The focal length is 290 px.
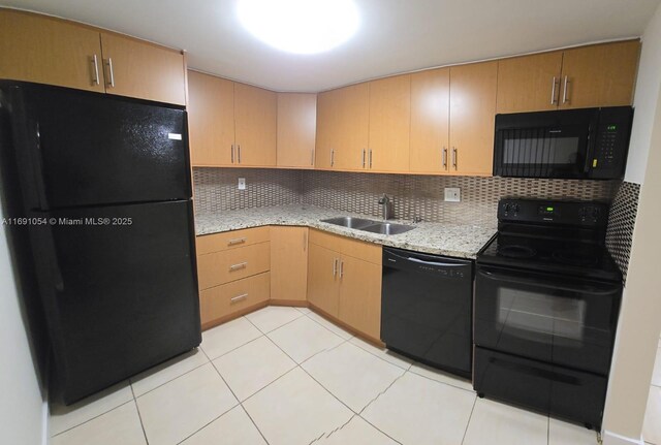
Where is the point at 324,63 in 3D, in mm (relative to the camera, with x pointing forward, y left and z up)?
(2037, 40, 1114)

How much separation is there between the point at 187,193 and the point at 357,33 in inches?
54.4

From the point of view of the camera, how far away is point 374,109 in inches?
93.4

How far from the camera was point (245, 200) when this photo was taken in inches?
121

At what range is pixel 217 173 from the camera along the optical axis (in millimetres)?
2811

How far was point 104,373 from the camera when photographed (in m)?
1.64

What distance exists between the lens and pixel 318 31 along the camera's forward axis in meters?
1.54

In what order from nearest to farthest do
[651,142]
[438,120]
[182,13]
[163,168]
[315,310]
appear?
1. [651,142]
2. [182,13]
3. [163,168]
4. [438,120]
5. [315,310]

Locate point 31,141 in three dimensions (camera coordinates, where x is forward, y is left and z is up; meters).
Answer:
(1.32, 1.36, 0.37)

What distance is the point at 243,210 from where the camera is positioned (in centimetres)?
303

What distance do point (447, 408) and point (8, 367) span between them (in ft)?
6.55

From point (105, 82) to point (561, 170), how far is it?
2.63m

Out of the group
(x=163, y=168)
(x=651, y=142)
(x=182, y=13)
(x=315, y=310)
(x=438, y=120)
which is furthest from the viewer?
(x=315, y=310)

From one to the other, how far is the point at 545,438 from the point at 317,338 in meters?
1.45

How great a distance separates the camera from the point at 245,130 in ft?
8.59

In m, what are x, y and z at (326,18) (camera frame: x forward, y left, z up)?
(1.42, 0.02, 1.00)

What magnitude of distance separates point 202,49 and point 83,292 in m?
1.59

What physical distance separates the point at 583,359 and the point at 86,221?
8.53 ft

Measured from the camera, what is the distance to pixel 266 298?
2.72 m

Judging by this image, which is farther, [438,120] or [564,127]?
[438,120]

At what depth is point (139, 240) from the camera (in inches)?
66.4

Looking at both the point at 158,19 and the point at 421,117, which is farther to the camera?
the point at 421,117

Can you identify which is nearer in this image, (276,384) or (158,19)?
(158,19)
